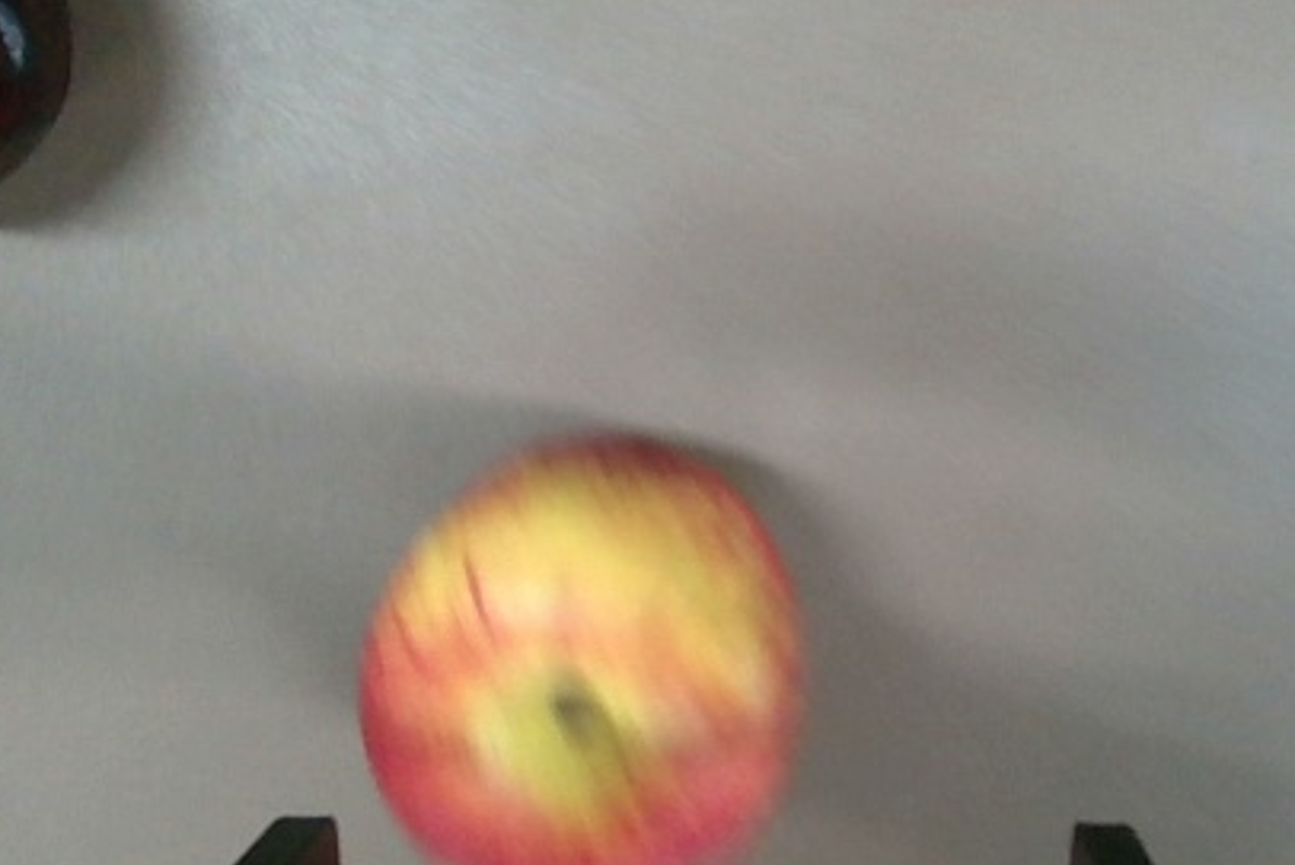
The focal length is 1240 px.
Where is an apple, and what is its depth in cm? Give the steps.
Position in the image: (588, 668)
Edge pixels: (362, 671), (802, 671)
Span in pixels = 802 - 362 = 440 px
Physical span: about 6.7 cm
Distance from the camera = focal length * physical span / span in pixels = 1240 * 6.7 / 440 = 18.9 cm
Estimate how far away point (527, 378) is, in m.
0.23
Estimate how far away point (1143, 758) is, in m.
0.25
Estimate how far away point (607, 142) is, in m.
0.23
